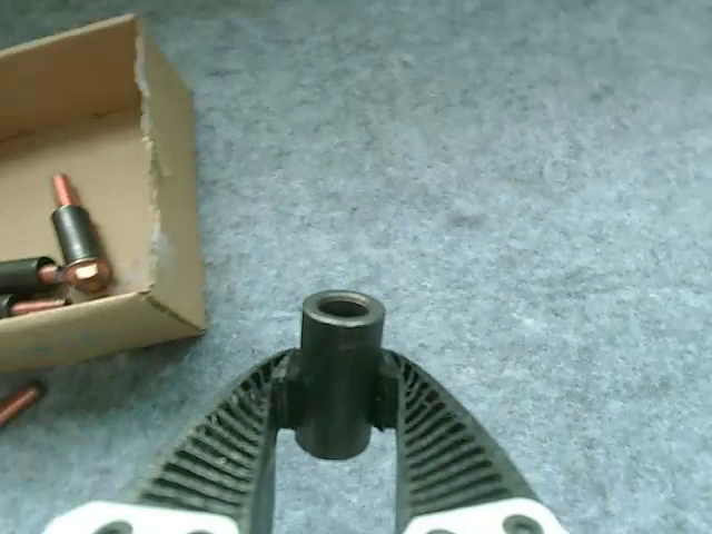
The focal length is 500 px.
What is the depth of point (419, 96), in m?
0.261
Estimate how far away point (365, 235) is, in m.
0.234
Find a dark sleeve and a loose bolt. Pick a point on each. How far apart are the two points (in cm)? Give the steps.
Dark sleeve: pixel (339, 335), depth ~ 10.7 cm
Loose bolt: pixel (17, 404), depth ~ 22.1 cm
Offset across the image ~ 15.6 cm
Depth offset = 22.1 - 10.7 = 11.4 cm
Total distance = sqrt(offset across the image**2 + depth offset**2) = sqrt(15.6**2 + 11.4**2) = 19.3 cm
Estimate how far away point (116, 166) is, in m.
0.272
